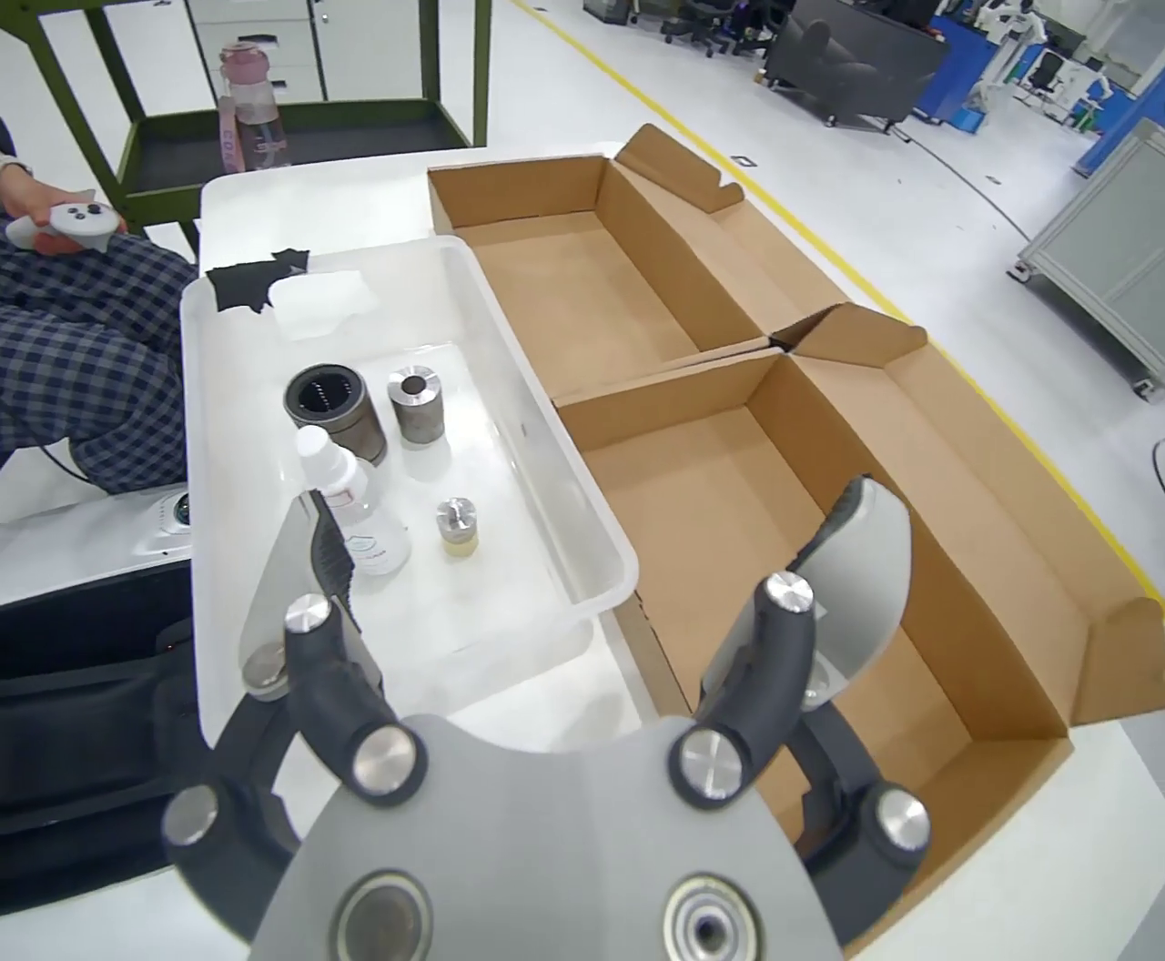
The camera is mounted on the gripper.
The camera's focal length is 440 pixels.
How wide should I open the fingers to get around the cylinder at pixel (418,406)? Answer: Approximately 36 millimetres.
Please give distance of the bottle at pixel (349,509) from the tray at pixel (536,401). Answer: Approximately 119 millimetres.
The green cart at pixel (352,115) or the cylinder at pixel (418,406), farther from camera? Answer: The green cart.
What distance separates the bottle at pixel (349,509) from the camera? Answer: Approximately 223 millimetres.
From the image, estimate how long the cylinder at pixel (418,406) really is. Answer: Approximately 61 millimetres.
